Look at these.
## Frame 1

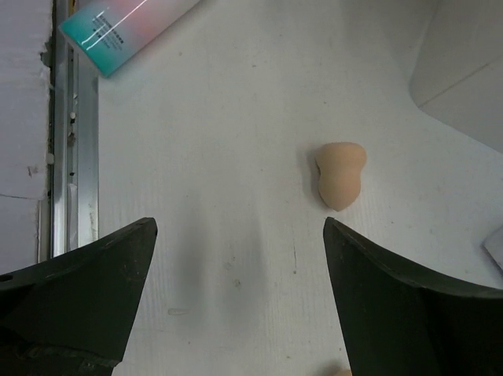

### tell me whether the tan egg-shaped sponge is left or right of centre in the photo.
right

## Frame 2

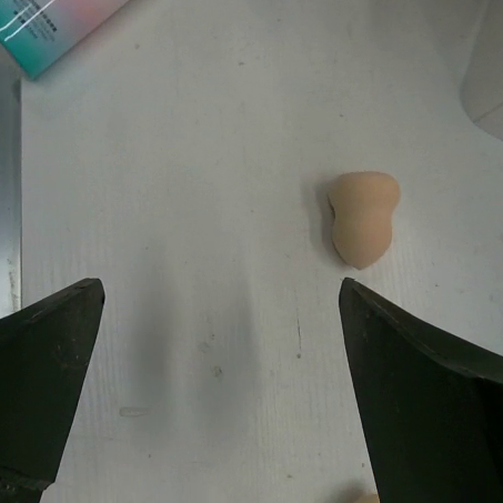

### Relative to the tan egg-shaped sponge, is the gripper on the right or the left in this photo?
left

